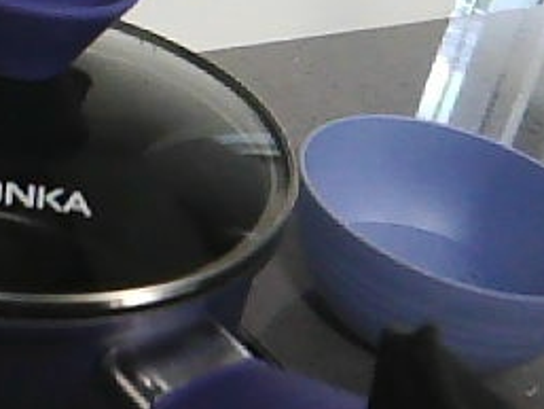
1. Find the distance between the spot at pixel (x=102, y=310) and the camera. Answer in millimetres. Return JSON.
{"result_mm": 234}
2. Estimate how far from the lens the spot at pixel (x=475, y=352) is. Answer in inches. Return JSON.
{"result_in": 17.9}
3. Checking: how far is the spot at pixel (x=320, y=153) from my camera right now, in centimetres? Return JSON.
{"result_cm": 51.9}
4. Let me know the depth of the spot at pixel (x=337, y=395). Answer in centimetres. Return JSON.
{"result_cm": 23.0}
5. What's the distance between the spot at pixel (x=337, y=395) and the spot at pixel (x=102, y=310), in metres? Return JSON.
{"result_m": 0.054}
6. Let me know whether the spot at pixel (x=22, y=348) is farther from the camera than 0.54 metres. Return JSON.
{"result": false}
